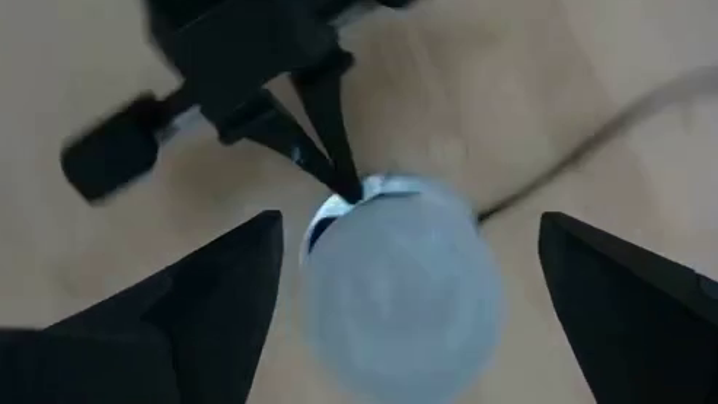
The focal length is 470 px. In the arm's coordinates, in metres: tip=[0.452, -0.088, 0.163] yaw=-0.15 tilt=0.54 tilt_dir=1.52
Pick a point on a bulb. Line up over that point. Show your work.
Bulb: at (402, 290)
Where the gripper would land: (408, 225)
Offset right in the picture: about -0.003 m
Offset up in the picture: about -0.017 m
Picture right, in the arm's axes = (cos(yaw), sin(yaw)) = (cos(-0.15), sin(-0.15)) = (0.989, -0.149)
Picture up, in the arm's axes = (-sin(yaw), cos(yaw)) = (0.149, 0.989)
Move = offset right * picture right + offset up * picture up = -0.003 * (0.989, -0.149) + (-0.017) * (0.149, 0.989) = (-0.005, -0.016) m
Target = tip + move = (0.452, -0.088) + (-0.005, -0.016) = (0.447, -0.104) m
Distance to move = sqrt((-0.005)^2 + (-0.016)^2) = 0.017 m
Lined up already (within 0.02 m)? 0.017 < 0.02, so yes
